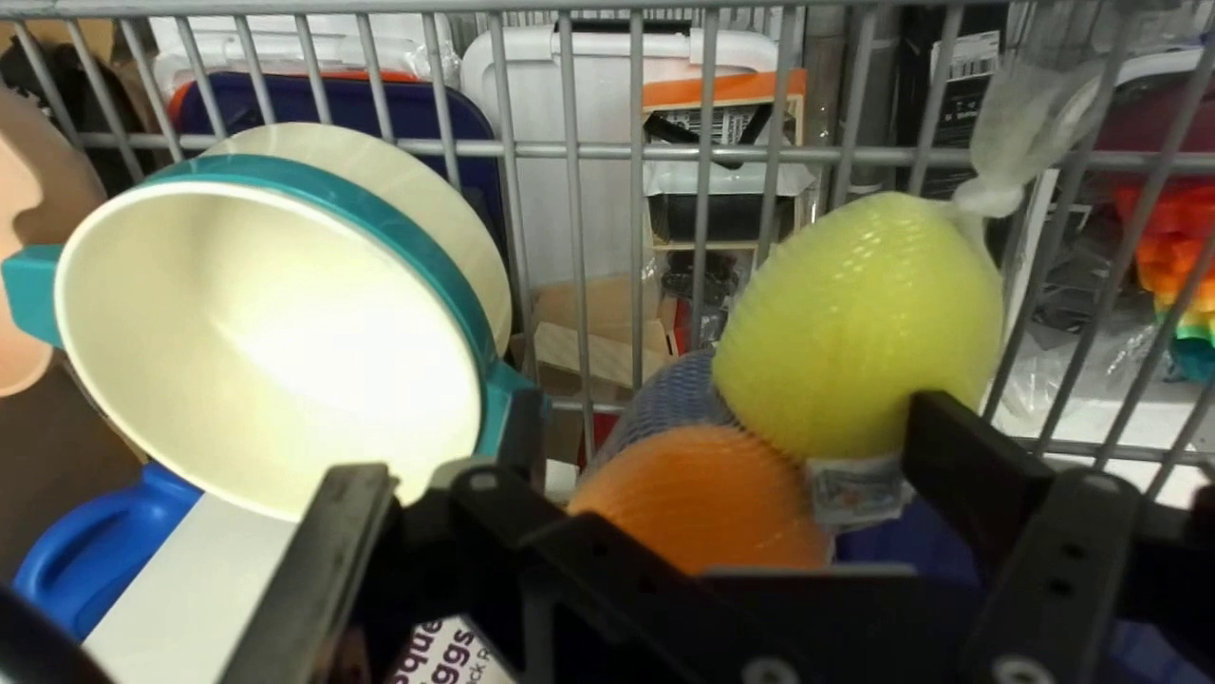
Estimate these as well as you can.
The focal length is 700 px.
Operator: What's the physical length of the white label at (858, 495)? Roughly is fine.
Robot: 22 mm
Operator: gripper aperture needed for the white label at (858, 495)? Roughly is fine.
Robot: 15 mm
